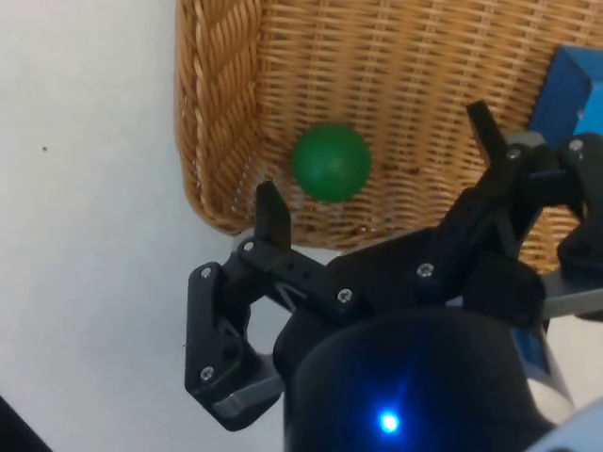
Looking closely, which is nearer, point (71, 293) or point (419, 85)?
point (419, 85)

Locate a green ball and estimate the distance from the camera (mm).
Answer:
(331, 163), 307 mm

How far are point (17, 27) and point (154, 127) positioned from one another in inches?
3.43

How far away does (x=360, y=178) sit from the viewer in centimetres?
31.5

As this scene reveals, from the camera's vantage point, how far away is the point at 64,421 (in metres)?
0.519

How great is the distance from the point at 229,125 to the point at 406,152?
0.105 meters

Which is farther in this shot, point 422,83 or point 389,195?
point 389,195

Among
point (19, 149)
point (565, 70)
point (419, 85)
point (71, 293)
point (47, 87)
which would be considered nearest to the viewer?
point (565, 70)

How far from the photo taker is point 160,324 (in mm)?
442

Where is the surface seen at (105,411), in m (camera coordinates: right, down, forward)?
(-0.175, 0.154, 0.508)

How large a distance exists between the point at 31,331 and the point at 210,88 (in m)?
0.287

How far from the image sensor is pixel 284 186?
1.081ft

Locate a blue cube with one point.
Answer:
(571, 86)

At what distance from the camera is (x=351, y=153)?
0.308 meters

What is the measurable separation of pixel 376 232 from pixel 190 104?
4.72 inches

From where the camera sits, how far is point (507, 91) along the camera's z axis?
1.017ft

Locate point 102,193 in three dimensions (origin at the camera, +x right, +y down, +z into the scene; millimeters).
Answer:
(-130, -27, 372)

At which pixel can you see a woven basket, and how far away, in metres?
(211, 113), 0.277 metres

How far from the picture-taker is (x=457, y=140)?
1.078 ft

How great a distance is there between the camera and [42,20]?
1.010 feet
